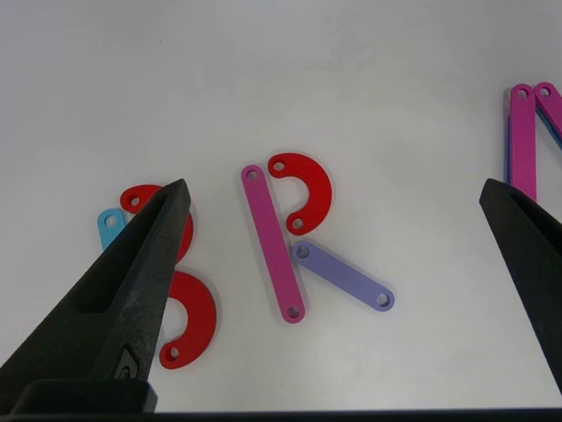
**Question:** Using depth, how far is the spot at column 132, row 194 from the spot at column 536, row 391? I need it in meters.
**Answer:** 0.346 meters.

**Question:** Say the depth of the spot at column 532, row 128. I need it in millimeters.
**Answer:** 299 millimeters.

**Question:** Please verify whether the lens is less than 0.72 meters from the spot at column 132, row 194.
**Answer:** Yes.

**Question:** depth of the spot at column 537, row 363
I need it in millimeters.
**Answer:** 269 millimeters.

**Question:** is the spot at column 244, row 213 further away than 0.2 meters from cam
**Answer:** Yes.

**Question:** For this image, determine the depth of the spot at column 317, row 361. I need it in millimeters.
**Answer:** 280 millimeters.

